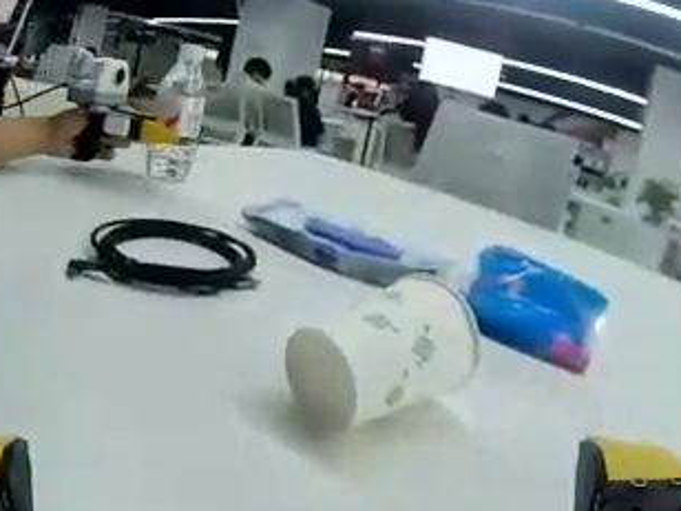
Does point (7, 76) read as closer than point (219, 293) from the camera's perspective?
No

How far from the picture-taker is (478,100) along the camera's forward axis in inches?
133.96

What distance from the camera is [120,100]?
0.552m

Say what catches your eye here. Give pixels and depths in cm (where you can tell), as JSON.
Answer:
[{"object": "coiled black cable", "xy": [171, 255]}, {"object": "white paper cup", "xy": [381, 350], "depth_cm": 20.9}, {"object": "blue packet", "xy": [536, 308], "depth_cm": 37.7}]

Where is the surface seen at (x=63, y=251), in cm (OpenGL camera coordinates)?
(-21.8, 0.2, -32.5)

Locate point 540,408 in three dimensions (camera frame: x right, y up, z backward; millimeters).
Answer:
(136, -102, -286)

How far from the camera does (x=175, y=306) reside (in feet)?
0.982

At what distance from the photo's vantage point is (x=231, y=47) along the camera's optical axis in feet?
16.220

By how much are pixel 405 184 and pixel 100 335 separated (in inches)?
38.40

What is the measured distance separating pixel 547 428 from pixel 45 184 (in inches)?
21.73

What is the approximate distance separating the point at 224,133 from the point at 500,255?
338.9 centimetres

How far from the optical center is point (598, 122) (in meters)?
4.879

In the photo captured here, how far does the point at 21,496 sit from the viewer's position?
0.080m

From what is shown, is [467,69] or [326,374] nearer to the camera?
[326,374]

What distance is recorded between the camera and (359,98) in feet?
13.159

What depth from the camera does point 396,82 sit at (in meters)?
3.698

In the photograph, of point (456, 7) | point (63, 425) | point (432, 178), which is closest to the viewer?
point (63, 425)

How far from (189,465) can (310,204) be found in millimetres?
537
